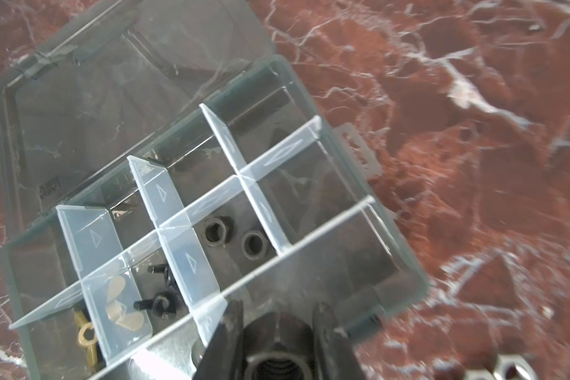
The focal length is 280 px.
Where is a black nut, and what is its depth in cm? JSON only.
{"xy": [278, 338], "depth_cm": 7.4}
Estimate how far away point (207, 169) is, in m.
0.273
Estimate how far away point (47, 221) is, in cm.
24.8
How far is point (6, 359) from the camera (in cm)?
28.0
